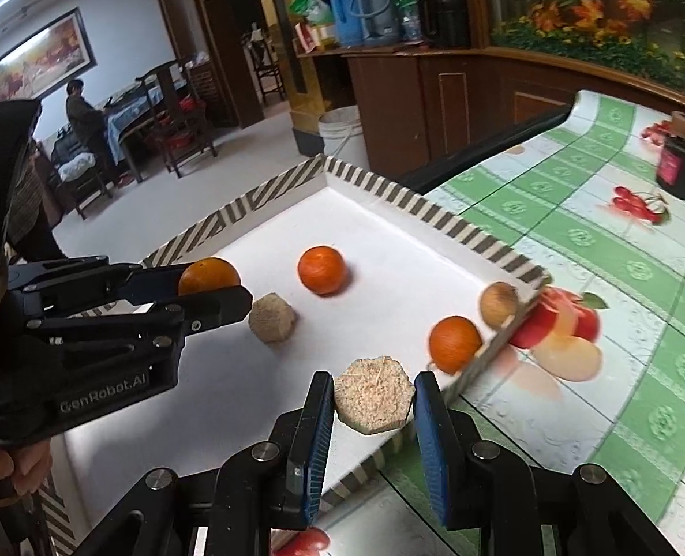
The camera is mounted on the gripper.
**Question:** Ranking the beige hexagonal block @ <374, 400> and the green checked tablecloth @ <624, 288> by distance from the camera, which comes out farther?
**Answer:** The green checked tablecloth

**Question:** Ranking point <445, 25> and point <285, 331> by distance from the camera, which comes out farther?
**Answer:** Point <445, 25>

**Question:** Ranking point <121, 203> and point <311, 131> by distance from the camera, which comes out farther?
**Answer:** Point <121, 203>

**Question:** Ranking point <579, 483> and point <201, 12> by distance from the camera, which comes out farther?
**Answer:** Point <201, 12>

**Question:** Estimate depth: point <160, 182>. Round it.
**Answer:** 2.78 m

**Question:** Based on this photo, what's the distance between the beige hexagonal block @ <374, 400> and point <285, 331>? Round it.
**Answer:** 0.12 m

